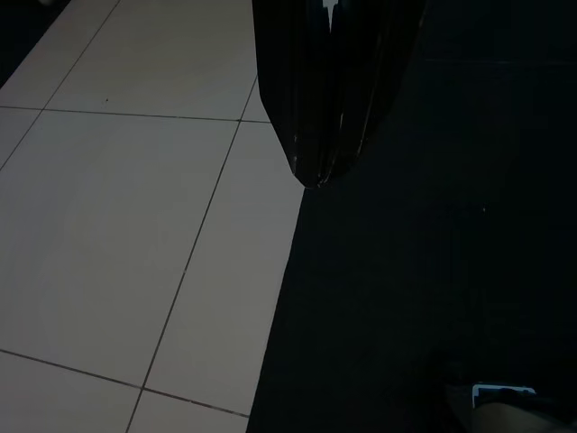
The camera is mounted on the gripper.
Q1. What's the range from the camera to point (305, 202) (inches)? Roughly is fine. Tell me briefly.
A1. Around 27 in.

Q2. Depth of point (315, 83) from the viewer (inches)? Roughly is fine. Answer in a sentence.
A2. I'd say 3 in.

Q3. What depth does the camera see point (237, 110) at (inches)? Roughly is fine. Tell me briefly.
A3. Looks like 33 in.

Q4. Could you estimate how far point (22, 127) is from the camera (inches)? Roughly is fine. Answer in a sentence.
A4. The depth is 36 in.

